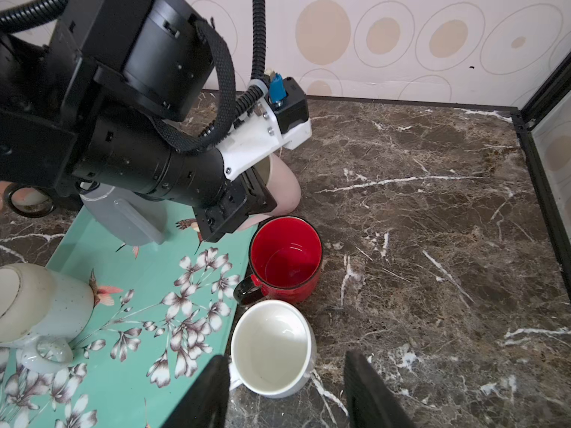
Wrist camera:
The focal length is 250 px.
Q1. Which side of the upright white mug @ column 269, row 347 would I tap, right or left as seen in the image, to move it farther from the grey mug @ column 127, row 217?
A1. left

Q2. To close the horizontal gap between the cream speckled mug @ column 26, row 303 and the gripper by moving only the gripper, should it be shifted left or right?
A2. left

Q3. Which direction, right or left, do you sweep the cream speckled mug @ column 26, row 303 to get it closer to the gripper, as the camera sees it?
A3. right

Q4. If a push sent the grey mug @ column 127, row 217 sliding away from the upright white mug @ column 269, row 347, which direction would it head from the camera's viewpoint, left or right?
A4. left

